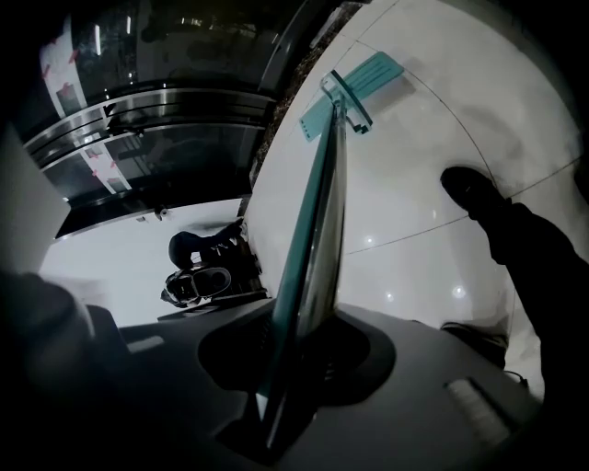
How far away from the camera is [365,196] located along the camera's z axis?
509 mm

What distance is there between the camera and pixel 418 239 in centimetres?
38.0

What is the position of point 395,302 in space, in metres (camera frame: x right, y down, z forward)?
(0.415, 0.279, 0.475)

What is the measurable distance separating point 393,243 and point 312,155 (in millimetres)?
572

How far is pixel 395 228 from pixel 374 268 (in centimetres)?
19.7

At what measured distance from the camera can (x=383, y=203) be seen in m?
0.458

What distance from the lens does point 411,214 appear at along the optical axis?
384 millimetres

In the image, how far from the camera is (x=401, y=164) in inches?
14.56

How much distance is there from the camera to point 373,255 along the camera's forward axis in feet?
1.768

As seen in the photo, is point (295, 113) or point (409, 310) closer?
point (409, 310)

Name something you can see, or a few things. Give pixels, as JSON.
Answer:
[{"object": "shaft", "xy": [317, 230]}]

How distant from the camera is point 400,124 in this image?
1.072 ft

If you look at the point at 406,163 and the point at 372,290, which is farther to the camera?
the point at 372,290

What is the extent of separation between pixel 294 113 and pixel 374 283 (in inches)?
40.49

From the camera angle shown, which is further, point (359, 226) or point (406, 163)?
point (359, 226)

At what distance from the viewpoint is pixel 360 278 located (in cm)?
61.0

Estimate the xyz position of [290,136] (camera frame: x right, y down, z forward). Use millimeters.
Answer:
(-34, -624, 768)

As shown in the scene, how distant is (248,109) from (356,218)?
40.03 inches
